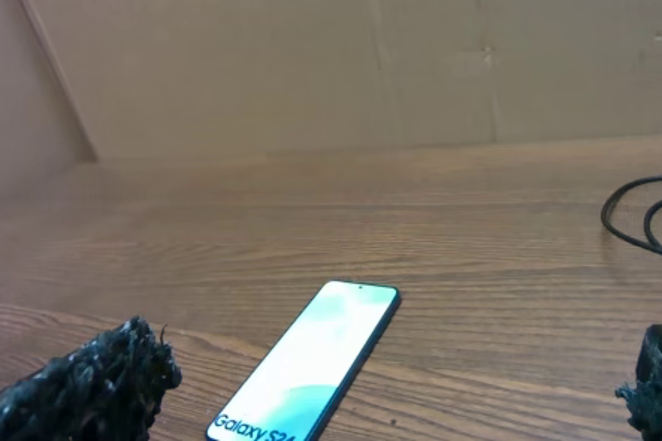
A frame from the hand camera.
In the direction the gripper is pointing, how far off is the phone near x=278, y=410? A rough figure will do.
Looks like 16 centimeters.
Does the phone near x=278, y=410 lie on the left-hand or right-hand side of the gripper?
I'd say left.
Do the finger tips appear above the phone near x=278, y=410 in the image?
Yes.
